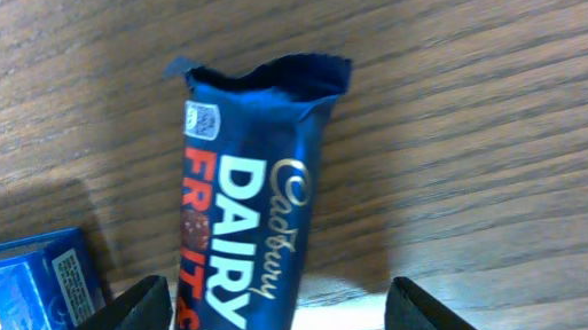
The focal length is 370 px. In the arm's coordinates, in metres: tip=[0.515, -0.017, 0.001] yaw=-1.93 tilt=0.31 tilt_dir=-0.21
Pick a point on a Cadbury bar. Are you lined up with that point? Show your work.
Cadbury bar: at (250, 187)
Going straight down, the gripper lands at: (271, 296)
Error right in the picture ~ -0.003 m
Error up in the picture ~ 0.032 m
Picture right, in the arm's axes = (cos(yaw), sin(yaw)) = (cos(-1.93), sin(-1.93)) = (-0.352, -0.936)
Picture up, in the arm's axes = (-sin(yaw), cos(yaw)) = (0.936, -0.352)
Move = error right * picture right + error up * picture up = -0.003 * (-0.352, -0.936) + 0.032 * (0.936, -0.352) = (0.031, -0.008) m
Target = tip + move = (0.515, -0.017) + (0.031, -0.008) = (0.546, -0.025) m
Length of the move = sqrt(0.031**2 + (-0.008)**2) = 0.032 m
Lined up (within 0.02 m)? 0.032 >= 0.02, so no
